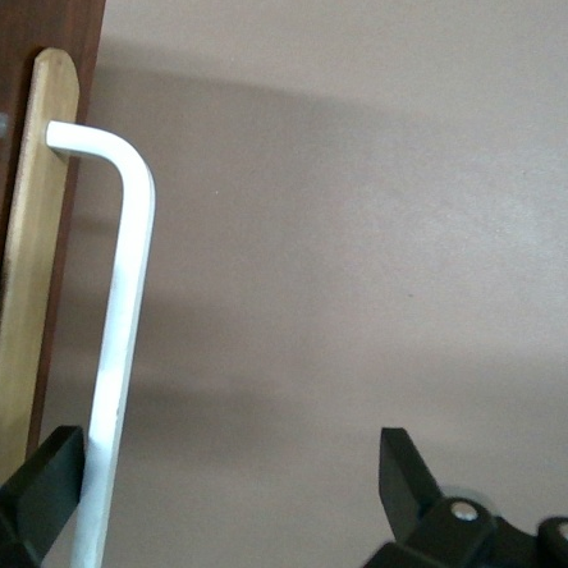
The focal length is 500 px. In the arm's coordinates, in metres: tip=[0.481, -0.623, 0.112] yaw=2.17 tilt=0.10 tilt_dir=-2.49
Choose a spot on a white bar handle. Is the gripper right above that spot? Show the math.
White bar handle: at (79, 140)
Spot straight below the gripper: (248, 377)
Gap right in the picture ≈ -0.040 m
Gap up in the picture ≈ 0.099 m
Picture right, in the arm's axes = (cos(yaw), sin(yaw)) = (cos(2.17), sin(2.17)) = (-0.564, 0.826)
Picture up, in the arm's axes = (-sin(yaw), cos(yaw)) = (-0.826, -0.564)
Move = gap right × picture right + gap up × picture up = -0.040 × (-0.564, 0.826) + 0.099 × (-0.826, -0.564) = (-0.059, -0.089) m
Target = tip + move = (0.481, -0.623) + (-0.059, -0.089) = (0.422, -0.712) m
Distance to move = √((-0.059)² + (-0.089)²) = 0.107 m
Lined up (within 0.02 m)? 0.107 ≥ 0.02, so no
